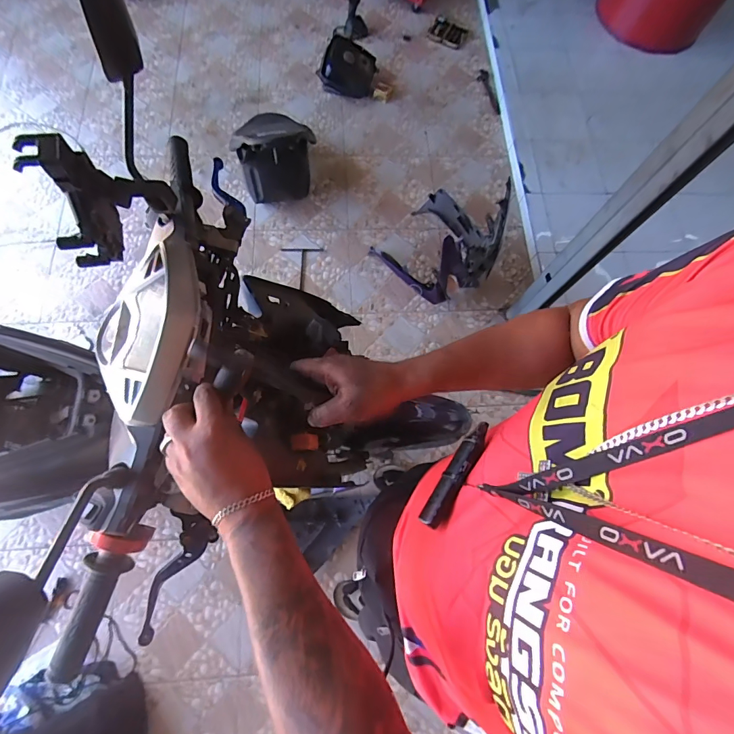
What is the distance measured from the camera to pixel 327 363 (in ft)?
1.36

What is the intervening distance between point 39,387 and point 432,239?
1.49 meters

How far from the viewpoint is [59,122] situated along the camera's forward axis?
189.1 cm

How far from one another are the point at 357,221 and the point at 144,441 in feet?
5.17

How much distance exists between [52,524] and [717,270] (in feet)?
5.76

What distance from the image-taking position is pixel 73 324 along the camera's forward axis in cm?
153.7

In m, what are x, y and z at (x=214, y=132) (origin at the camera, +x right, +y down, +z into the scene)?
(-0.768, -1.180, 1.970)

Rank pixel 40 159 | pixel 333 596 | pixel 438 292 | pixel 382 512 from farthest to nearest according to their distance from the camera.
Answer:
pixel 438 292 → pixel 333 596 → pixel 382 512 → pixel 40 159

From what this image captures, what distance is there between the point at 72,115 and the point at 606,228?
2.39 m

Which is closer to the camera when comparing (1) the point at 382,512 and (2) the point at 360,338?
(1) the point at 382,512

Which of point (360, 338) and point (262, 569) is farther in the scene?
point (360, 338)

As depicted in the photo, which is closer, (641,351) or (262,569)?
(641,351)

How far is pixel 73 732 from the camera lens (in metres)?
1.01

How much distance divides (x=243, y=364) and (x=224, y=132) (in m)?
2.07

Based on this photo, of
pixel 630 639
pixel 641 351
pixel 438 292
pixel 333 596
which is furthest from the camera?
pixel 438 292

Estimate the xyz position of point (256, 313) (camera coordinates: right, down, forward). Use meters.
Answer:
(-0.176, -0.085, 0.621)

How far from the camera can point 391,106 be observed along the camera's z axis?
209.7cm

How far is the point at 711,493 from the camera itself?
19.0 centimetres

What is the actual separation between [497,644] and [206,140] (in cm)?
232.2

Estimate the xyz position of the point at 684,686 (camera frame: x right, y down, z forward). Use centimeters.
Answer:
(12.9, 12.9, 15.8)

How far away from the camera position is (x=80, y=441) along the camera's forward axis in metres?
0.77

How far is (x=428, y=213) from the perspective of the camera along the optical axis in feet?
5.71

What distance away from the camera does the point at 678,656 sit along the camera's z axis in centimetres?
16.5
